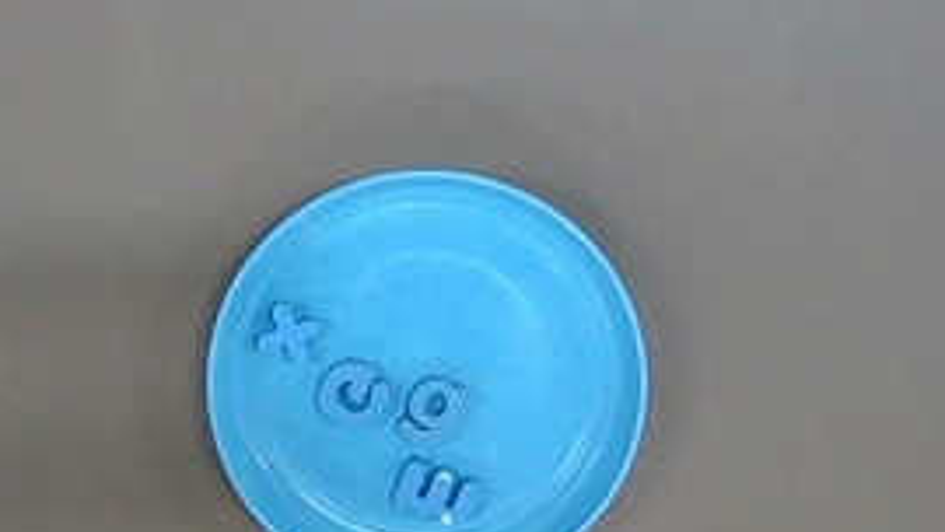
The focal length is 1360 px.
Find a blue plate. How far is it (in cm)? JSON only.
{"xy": [428, 362], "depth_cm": 62.8}
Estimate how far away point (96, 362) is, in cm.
63.6
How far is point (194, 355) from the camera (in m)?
0.634
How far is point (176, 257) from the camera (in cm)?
62.6
